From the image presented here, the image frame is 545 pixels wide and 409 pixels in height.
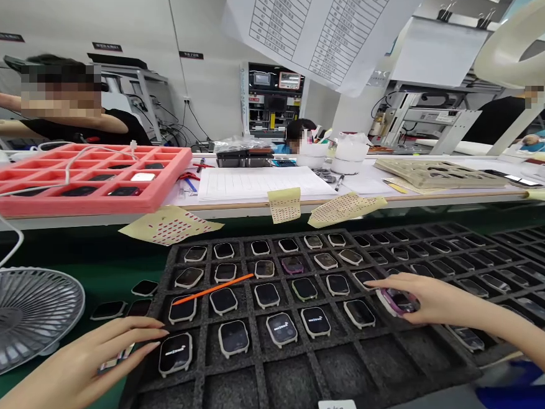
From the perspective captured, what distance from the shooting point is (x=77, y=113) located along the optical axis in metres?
0.818

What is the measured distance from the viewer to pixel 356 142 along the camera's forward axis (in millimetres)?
533

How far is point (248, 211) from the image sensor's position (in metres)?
0.423

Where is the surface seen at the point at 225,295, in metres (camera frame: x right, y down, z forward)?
(-0.080, 0.207, 0.349)

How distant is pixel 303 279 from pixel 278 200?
21.0 cm

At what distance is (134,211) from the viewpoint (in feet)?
1.100

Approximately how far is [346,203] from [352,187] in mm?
80

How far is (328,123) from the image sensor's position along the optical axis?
10.187 ft

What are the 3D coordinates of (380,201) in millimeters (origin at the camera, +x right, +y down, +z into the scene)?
(247, -9, 443)

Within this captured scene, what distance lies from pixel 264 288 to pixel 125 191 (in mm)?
337

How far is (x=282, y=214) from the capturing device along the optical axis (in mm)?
431

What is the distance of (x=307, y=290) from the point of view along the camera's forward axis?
0.368m

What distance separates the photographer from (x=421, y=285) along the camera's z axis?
277mm

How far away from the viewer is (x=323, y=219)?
1.560 feet

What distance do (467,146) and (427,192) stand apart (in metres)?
0.984

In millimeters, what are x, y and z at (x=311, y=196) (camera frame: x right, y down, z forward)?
(90, -25, 448)

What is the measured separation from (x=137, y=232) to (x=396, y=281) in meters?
0.478

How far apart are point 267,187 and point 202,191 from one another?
0.142 meters

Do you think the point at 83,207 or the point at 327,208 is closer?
the point at 83,207

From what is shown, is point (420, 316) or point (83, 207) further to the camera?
point (83, 207)
